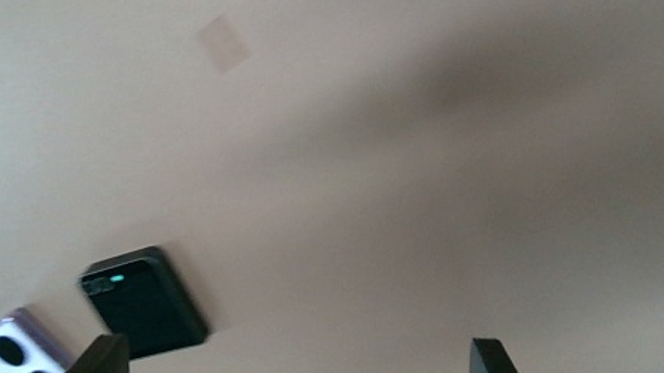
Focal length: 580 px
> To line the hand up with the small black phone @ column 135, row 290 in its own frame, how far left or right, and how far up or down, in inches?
Move the gripper 5.4 in to the left and 3.0 in down.
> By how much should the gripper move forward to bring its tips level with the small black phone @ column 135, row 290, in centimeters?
25.0 cm along the approach axis.
